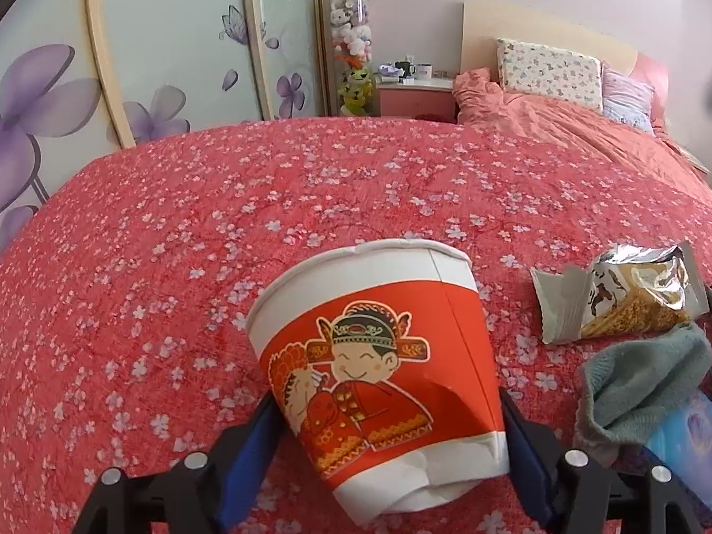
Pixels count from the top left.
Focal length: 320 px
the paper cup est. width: 2.7 inches
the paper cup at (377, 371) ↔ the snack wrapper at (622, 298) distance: 5.3 inches
